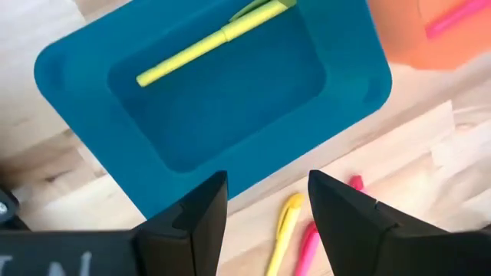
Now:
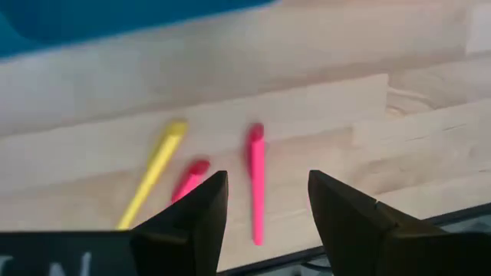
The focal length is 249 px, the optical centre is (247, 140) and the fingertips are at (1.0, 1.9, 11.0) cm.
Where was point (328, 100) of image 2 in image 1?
[406, 136]
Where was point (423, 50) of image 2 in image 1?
[476, 71]
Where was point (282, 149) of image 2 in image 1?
[378, 188]
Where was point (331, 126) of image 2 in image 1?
[413, 157]
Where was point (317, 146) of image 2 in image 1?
[405, 176]
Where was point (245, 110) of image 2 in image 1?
[343, 167]
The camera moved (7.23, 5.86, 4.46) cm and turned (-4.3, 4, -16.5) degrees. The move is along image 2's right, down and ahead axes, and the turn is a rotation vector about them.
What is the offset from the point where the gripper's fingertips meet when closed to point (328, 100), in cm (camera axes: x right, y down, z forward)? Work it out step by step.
Match in image 1: (406, 136)
Lens distortion: small
Without the rotation = (406, 136) rotated by (4.3, -4, 16.5) degrees = (380, 159)
Shift in y = 159 − 100 = 59 px
Pixels from centre = 159 − 140 = 19 px
Depth = (focal length × move down − pixels from centre × move ahead) / shift = (249 × 5.86 − 19 × 4.46) / 59 = (1459.14 − 84.74) / 59 = 1374.4 / 59 = 23.3 cm
Right of the camera = (x − centre x) × depth / focal length = (328 − 247) × 23.3 / 249 = 7.6 cm
Down from the camera = (y − centre y) × depth / focal length = (100 − 140) × 23.3 / 249 = -3.7 cm
Offset = (right, down, depth) − fingertips = (7.6, -3.7, 23.3) − (1.0, 1.9, 11.0) = (6.6, -5.6, 12.3) cm
Would the fingertips close on that exact spot? no
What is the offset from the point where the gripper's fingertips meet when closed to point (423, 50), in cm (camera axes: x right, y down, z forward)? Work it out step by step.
Match in image 1: (476, 71)
Lens distortion: small
Without the rotation = (476, 71) rotated by (4.3, -4, 16.5) degrees = (461, 119)
Shift in y = 119 − 50 = 69 px
Pixels from centre = 119 − 140 = -21 px
Depth = (focal length × move down − pixels from centre × move ahead) / shift = (249 × 5.86 − (-21) × 4.46) / 69 = (1459.14 − (-93.66)) / 69 = 1552.8 / 69 = 22.5 cm
Right of the camera ≈ 16.1 cm
Down from the camera ≈ -8.2 cm
Offset = (right, down, depth) − fingertips = (16.1, -8.2, 22.5) − (1.0, 1.9, 11.0) = (15.1, -10.1, 11.5) cm
Would the fingertips close on that exact spot? no
